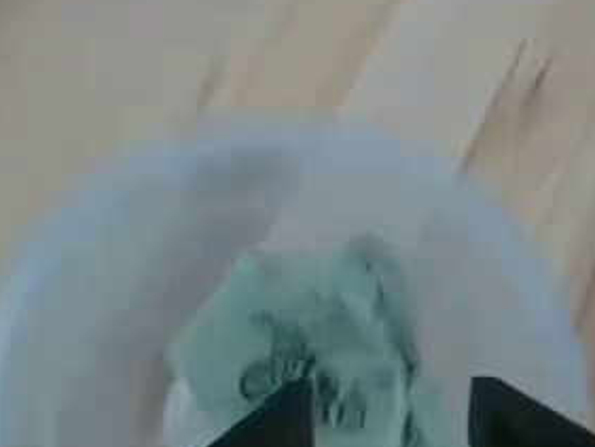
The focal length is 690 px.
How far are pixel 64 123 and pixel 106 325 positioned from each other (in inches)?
4.27

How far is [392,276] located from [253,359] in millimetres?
32

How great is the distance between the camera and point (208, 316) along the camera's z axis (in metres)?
0.135

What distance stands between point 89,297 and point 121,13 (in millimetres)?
135

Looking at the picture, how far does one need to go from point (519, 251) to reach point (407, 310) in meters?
0.024

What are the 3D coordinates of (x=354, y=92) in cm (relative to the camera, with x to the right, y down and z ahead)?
(1.9, -4.2, 22.7)

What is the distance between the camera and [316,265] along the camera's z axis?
0.133 metres

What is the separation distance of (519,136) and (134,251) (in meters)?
0.146

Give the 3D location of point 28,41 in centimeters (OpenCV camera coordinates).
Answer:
(-8.4, -5.6, 22.5)

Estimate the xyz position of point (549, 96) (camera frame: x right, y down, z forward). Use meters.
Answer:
(0.085, -0.042, 0.231)

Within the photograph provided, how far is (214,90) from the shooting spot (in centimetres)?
22.4

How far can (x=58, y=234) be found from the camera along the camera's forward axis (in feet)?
0.389

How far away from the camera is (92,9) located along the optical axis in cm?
23.1

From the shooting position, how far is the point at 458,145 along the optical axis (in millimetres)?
223

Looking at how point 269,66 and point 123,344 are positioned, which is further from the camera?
point 269,66

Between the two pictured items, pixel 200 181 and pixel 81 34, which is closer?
pixel 200 181

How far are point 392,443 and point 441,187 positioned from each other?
0.163ft

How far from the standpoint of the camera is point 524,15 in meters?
0.240

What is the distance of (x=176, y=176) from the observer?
12.5cm

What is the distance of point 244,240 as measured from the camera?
0.440ft

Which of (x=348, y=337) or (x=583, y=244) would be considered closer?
(x=348, y=337)
